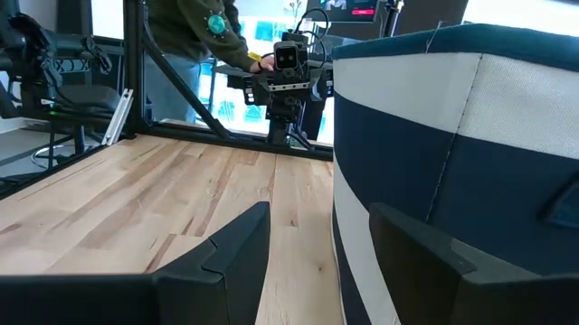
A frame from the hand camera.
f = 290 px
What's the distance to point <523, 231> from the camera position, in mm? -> It's 119 mm away.
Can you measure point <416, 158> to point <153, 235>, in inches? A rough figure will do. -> I'd say 14 in.
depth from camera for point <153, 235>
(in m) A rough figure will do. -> I'd say 0.37 m.
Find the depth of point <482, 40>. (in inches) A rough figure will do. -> Somewhere near 4 in.
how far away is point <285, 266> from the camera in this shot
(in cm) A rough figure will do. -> Somewhere near 36 cm.
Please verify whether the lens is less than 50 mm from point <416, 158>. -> No
